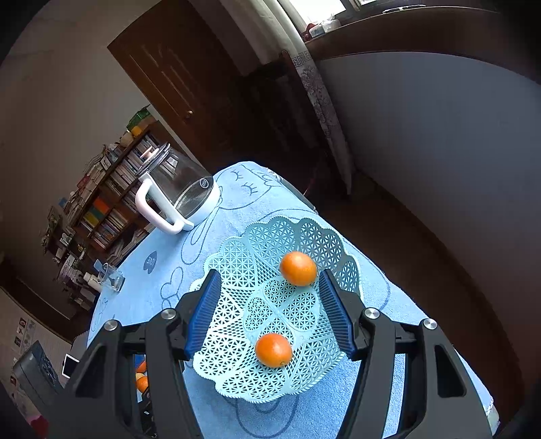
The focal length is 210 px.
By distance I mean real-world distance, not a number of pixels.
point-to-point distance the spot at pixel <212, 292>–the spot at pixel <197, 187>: 37.8 cm
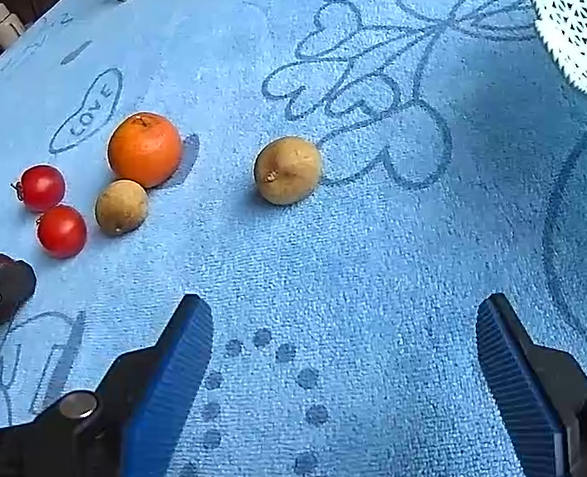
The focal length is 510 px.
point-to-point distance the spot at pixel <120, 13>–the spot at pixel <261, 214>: 33.9 cm
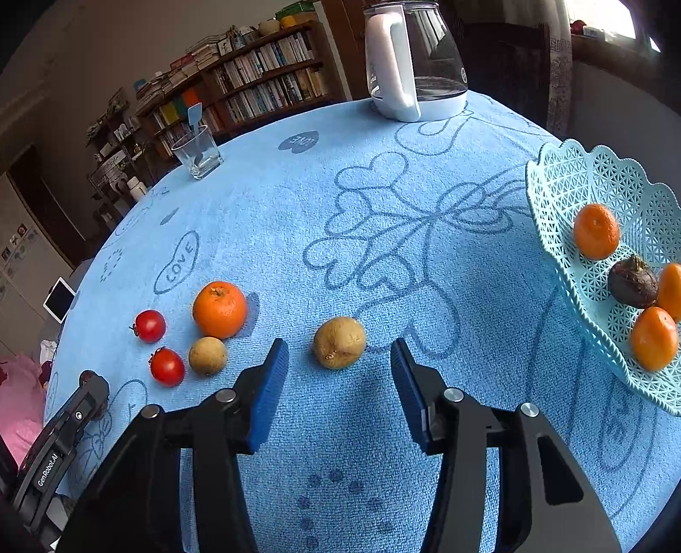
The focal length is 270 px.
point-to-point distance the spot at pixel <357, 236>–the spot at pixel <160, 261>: 22.8 cm
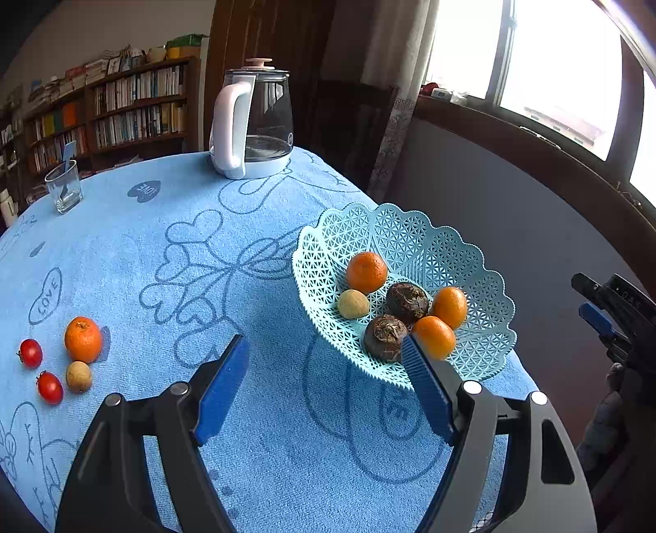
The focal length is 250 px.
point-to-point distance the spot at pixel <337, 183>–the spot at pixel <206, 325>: 31.8 cm
